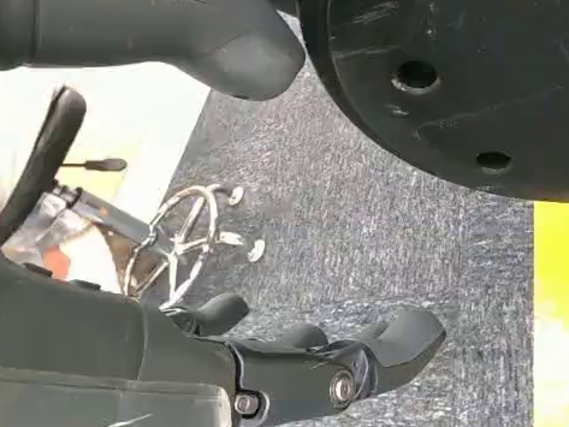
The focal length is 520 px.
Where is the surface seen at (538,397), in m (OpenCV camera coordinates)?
(0.315, 0.228, 0.640)

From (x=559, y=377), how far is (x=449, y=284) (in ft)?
0.706

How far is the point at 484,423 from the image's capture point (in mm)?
680

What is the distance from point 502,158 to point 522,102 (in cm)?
2.4

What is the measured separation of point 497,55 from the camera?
0.305 ft

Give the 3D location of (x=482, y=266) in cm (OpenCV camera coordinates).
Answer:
(30.4, 8.1, 78.9)

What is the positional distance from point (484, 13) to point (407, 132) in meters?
0.038

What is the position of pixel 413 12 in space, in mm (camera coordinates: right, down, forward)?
(23, -36, 91)

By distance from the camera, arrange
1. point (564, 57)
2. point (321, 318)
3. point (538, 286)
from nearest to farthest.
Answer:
point (564, 57), point (538, 286), point (321, 318)

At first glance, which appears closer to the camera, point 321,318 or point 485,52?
point 485,52

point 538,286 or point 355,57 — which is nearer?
point 355,57

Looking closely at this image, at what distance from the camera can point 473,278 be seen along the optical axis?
78.9cm

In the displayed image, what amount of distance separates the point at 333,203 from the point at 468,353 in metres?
0.422

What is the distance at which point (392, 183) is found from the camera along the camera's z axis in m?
0.987

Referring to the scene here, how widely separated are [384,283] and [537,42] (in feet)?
2.727

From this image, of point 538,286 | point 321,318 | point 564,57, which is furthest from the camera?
point 321,318

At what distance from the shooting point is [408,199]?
0.945m

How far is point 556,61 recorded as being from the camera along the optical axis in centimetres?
9.1

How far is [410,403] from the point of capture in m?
0.761

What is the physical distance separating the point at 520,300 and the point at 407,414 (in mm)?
231

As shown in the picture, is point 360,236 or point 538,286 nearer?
point 538,286

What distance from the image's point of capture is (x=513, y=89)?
3.89 inches

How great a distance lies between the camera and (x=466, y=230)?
836 mm
